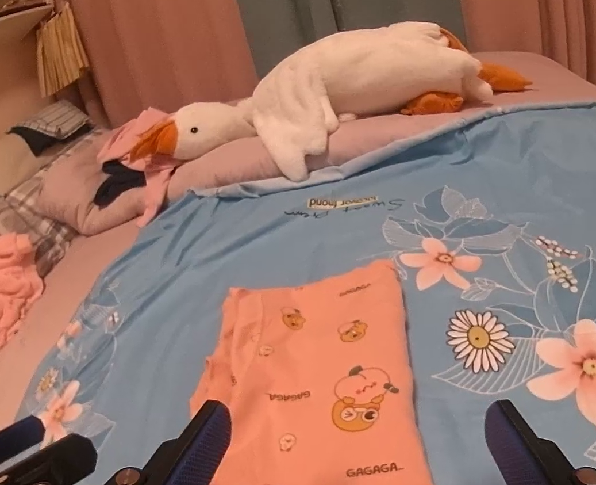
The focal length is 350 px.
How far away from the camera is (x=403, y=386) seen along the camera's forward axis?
222 mm

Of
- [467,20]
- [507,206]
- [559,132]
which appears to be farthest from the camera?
[467,20]

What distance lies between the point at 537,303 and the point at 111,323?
549 mm

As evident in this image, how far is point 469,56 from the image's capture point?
1.917ft

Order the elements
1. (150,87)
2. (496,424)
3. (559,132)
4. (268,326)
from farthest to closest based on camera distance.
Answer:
(150,87)
(559,132)
(268,326)
(496,424)

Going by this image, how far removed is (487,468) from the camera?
174 millimetres

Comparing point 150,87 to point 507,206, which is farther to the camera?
point 150,87

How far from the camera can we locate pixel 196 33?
4.256 ft

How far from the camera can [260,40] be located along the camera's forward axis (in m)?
1.276

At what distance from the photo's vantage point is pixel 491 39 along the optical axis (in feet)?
3.450

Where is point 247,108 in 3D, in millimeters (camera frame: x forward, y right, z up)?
(816, -130, 326)

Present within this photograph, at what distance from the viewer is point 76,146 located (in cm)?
115.4

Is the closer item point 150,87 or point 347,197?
point 347,197

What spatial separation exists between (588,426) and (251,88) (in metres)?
1.550

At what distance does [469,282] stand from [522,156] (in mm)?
322

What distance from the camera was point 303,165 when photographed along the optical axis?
25.20 inches

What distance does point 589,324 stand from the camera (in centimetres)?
23.0

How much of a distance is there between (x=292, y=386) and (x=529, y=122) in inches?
22.74

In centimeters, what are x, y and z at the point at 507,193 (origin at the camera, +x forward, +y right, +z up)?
(44.1, 29.2, 8.2)

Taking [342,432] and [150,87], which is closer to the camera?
[342,432]

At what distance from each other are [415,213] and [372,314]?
224 millimetres

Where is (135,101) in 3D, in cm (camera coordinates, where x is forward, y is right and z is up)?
(148.5, -78.7, 69.3)

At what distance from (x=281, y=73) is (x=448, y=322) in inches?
24.00
